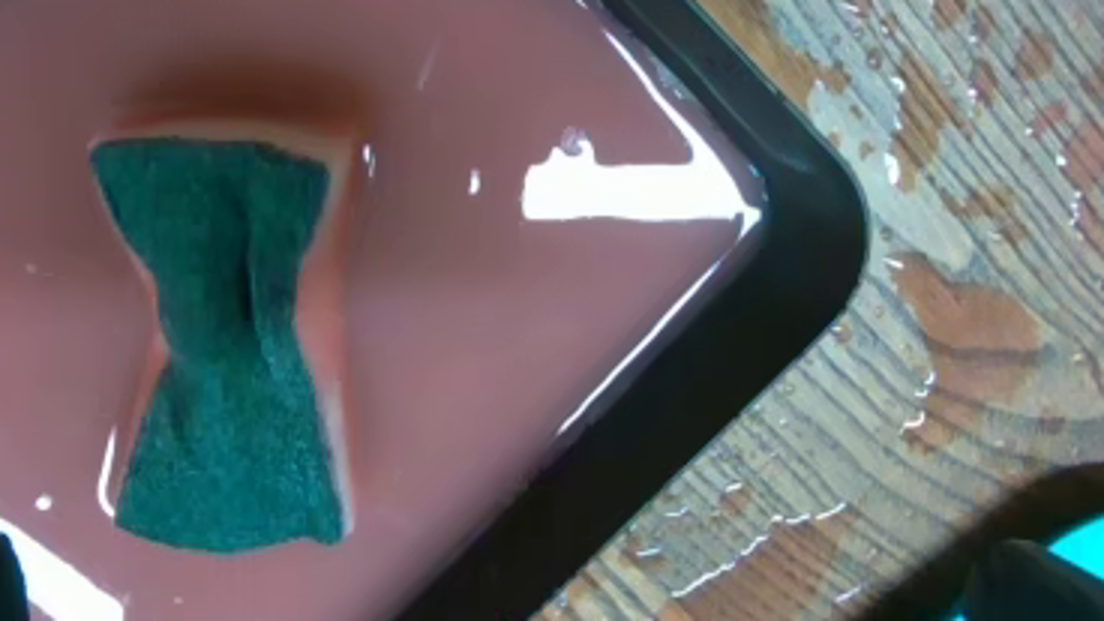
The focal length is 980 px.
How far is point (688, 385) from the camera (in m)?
0.226
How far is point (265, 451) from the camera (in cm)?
20.4
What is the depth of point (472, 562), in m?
0.242
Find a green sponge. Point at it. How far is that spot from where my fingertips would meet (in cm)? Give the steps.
Where the fingertips would meet: pixel (487, 585), depth ~ 9.5 cm
Green sponge: pixel (232, 490), depth ~ 20.5 cm
Forward = object depth - fingertip depth = 20.5 - 9.5 = 11.0 cm
Right of the fingertips ~ -5.5 cm
Down from the fingertips ~ 1.9 cm
Total distance = sqrt(forward**2 + right**2 + down**2) = sqrt(11.0**2 + (-5.5)**2 + 1.9**2) = 12.4 cm
